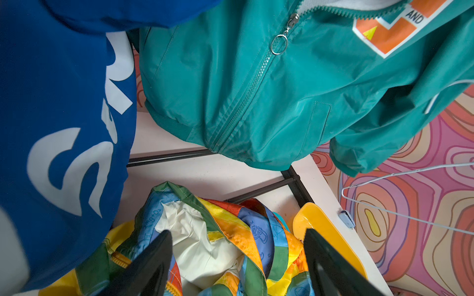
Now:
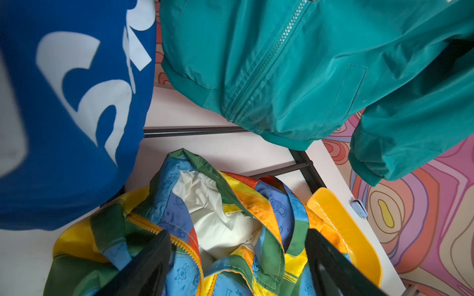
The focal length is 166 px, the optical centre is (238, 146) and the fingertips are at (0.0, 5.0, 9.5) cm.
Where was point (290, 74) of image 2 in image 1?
[264, 114]
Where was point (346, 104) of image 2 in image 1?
[317, 135]
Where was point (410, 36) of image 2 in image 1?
[360, 81]
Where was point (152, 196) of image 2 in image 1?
[136, 234]
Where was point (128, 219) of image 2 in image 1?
[113, 259]
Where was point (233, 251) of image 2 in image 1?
[217, 279]
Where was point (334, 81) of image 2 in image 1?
[304, 117]
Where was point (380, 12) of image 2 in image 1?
[333, 63]
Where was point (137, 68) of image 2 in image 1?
[118, 113]
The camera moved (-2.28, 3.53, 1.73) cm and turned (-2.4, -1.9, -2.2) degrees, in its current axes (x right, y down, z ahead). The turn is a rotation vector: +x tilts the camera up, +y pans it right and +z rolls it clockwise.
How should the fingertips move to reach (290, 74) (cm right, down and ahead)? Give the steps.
Match in image 1: (264, 114)
Lens distortion: small, but non-square pixels can throw off triangulation
Estimated depth ≈ 21.0 cm
Right of the camera ≈ 6.6 cm
Down from the camera ≈ -8.5 cm
From the fingertips = (right, down, depth) - fingertips = (6.6, -8.5, 21.0) - (0.0, 5.0, 9.5) = (6.6, -13.5, 11.5) cm
Between the fingers? no
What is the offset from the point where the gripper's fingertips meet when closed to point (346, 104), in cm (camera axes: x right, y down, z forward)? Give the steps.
Match in image 1: (317, 135)
Lens distortion: small
Without the rotation = (317, 135) rotated by (2.4, 1.9, 2.2) degrees = (325, 131)
Parallax in y = 131 - 104 = 27 px
Pixels from centre = 131 - 146 = -15 px
Depth = (focal length * move down - pixels from centre * move ahead) / parallax = (166 * 3.53 - (-15) * 1.73) / 27 = (585.98 - (-25.95)) / 27 = 611.93 / 27 = 22.7 cm
Right of the camera ≈ 14.9 cm
Down from the camera ≈ -5.3 cm
From the fingertips = (right, down, depth) - fingertips = (14.9, -5.3, 22.7) - (0.0, 5.0, 9.5) = (14.9, -10.3, 13.2) cm
Between the fingers? no
